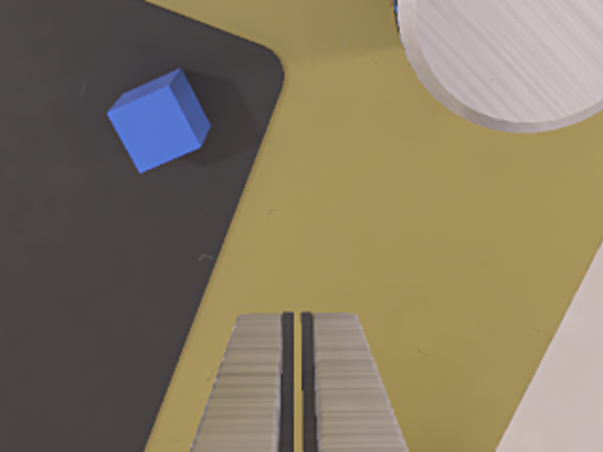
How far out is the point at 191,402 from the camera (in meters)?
0.405

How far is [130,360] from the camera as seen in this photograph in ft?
1.294

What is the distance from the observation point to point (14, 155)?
0.356 meters

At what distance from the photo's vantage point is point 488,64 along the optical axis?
21.1cm

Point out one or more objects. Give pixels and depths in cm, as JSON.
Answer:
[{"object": "block", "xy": [159, 121], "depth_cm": 32.0}]
